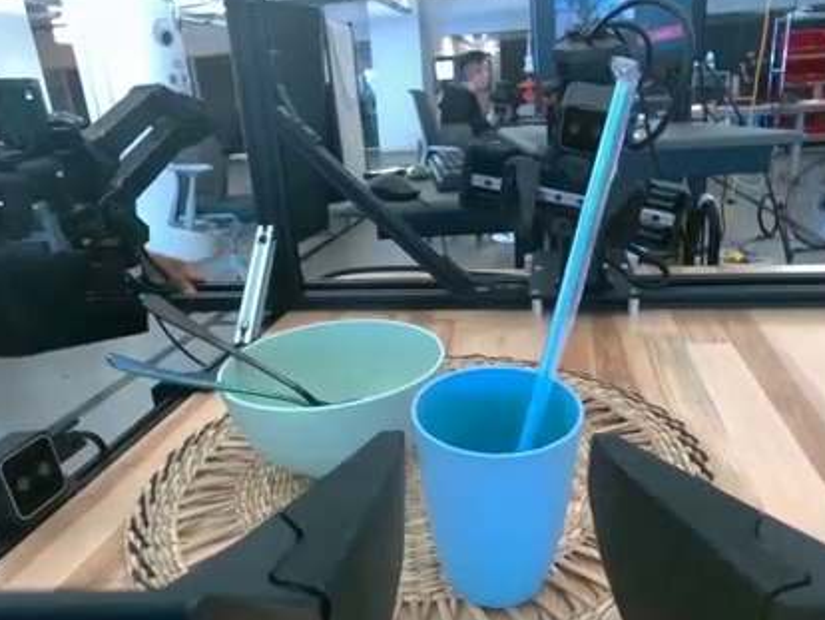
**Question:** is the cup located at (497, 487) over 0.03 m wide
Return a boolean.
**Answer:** True

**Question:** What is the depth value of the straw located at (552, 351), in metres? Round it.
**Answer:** Approximately 0.29 m.

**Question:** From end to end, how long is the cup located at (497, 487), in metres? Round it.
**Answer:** Approximately 0.12 m.

